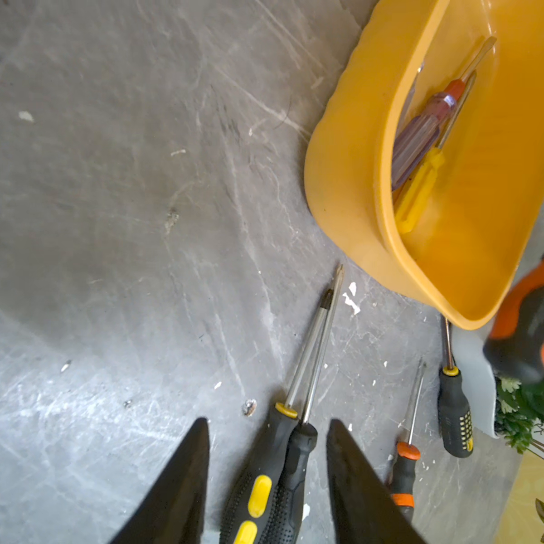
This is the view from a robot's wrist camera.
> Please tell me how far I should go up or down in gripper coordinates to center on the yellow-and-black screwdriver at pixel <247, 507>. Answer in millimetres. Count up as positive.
-100
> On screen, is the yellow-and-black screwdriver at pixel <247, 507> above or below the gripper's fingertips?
below
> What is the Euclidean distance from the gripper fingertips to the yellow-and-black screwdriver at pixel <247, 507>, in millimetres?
106
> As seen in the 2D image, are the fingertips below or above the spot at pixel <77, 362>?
below
